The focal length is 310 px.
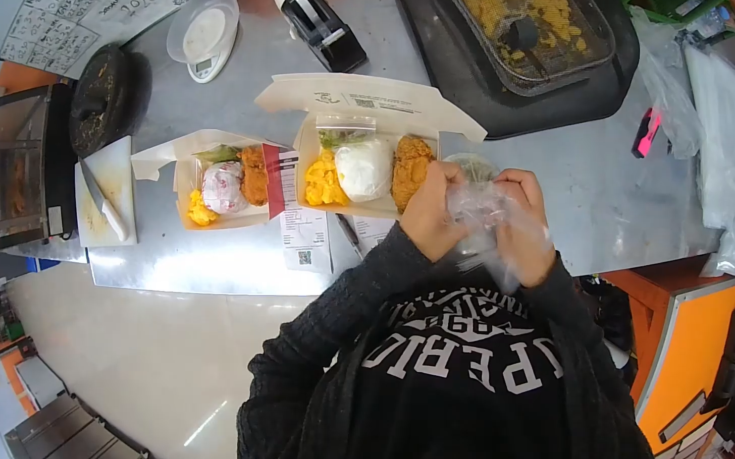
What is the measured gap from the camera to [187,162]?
1.461 feet

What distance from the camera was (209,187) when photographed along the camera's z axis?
0.444 m

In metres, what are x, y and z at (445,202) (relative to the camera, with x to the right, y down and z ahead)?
(0.071, -0.025, 0.276)

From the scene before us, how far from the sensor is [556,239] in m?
0.408

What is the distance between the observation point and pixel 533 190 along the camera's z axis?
0.899ft

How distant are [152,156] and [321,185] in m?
0.308

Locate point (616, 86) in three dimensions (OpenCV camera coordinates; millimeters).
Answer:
(399, -237, 341)

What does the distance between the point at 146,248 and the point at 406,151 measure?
1.956ft

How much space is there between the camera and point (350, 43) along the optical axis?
14.55 inches

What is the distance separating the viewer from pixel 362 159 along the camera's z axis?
0.403m

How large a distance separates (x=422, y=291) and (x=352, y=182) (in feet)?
0.565

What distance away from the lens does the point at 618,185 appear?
1.203 ft

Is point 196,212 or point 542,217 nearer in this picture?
point 542,217

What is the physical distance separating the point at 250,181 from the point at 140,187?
1.079ft

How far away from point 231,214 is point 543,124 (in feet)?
1.679

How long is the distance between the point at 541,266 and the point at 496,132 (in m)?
0.223

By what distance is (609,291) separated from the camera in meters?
0.895

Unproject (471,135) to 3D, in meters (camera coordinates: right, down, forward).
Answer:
(0.116, -0.106, 0.324)

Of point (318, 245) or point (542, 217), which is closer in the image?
point (542, 217)

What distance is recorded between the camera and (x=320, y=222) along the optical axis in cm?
47.2
